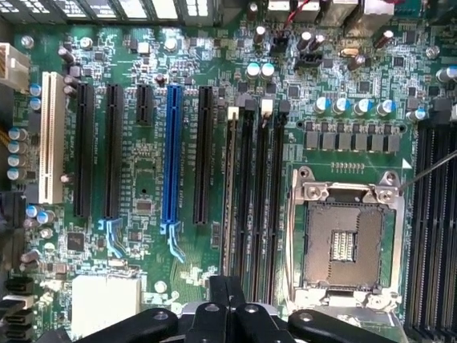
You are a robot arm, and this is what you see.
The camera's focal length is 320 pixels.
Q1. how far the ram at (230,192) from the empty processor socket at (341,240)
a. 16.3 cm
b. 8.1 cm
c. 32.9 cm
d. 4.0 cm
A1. b

